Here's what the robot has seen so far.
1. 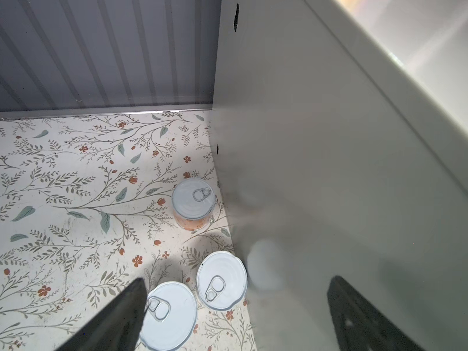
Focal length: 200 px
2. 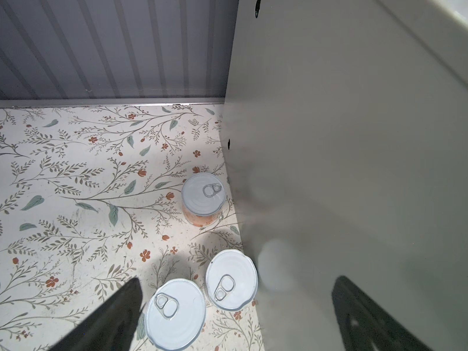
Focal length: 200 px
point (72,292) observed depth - 0.293 m
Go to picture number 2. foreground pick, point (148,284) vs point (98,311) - point (98,311)
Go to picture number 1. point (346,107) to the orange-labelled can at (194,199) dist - 0.286 m
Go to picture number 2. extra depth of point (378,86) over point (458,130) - 0.026 m
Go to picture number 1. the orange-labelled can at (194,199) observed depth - 0.344 m
